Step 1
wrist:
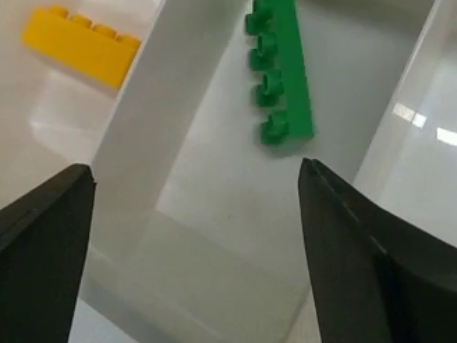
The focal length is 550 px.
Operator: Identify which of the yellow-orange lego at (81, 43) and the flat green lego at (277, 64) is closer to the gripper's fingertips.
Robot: The flat green lego.
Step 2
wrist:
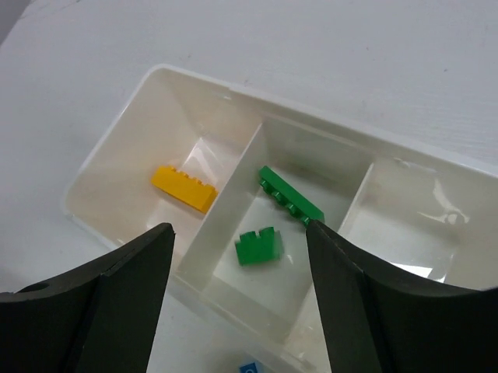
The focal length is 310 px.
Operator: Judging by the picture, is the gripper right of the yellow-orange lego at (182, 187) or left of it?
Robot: Right.
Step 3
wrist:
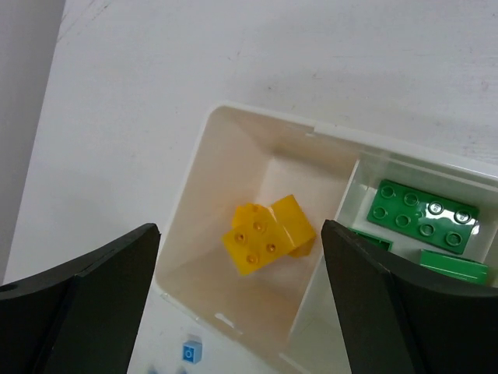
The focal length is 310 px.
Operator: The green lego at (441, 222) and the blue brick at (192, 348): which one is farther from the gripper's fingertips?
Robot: The blue brick.
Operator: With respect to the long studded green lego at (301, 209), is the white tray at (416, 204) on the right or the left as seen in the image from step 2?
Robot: Right.
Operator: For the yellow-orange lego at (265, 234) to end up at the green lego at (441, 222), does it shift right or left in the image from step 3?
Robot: Right.
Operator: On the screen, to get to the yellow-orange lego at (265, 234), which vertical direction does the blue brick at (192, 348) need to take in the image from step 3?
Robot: Up.
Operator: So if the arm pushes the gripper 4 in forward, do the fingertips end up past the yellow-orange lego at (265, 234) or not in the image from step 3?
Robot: Yes.
